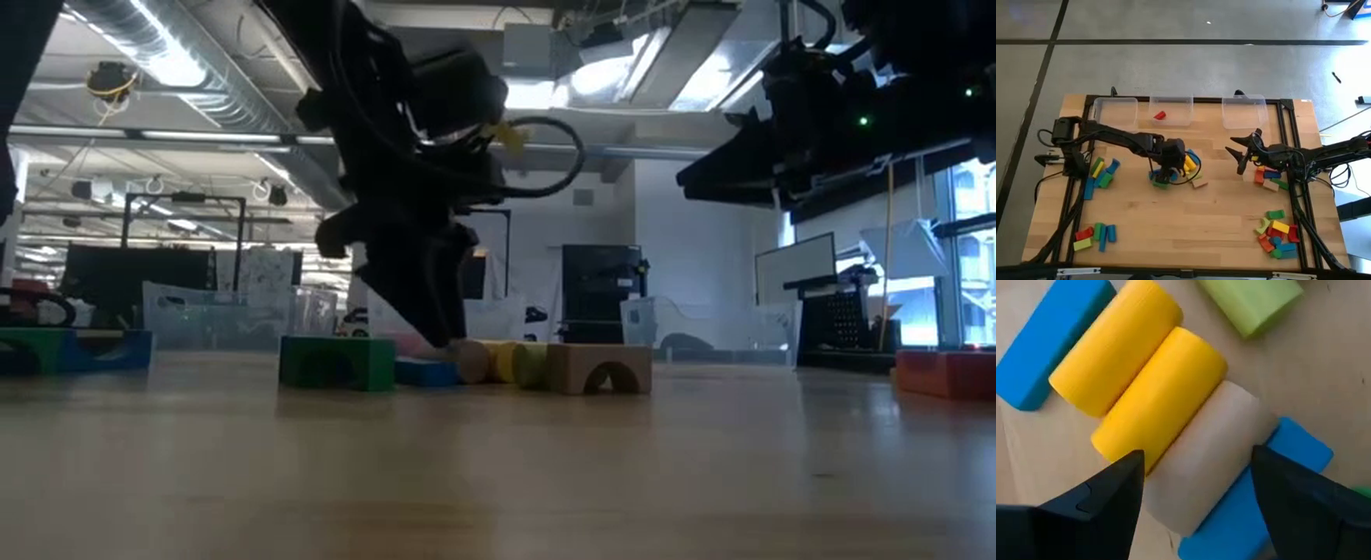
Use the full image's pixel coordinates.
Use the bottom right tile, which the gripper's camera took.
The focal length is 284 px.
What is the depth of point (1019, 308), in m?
0.15
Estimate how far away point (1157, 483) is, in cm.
11.3
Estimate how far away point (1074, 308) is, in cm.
13.3
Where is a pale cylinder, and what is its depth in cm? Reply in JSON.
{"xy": [1207, 457], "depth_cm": 10.9}
